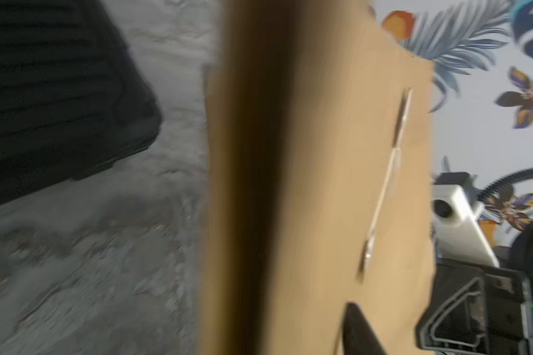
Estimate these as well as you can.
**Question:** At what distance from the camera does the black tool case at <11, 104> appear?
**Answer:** I'd estimate 23.0cm.

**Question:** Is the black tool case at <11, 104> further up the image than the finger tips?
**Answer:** Yes.

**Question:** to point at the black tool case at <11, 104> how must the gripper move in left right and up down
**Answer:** Shift 22.0cm to the left and 1.3cm up.

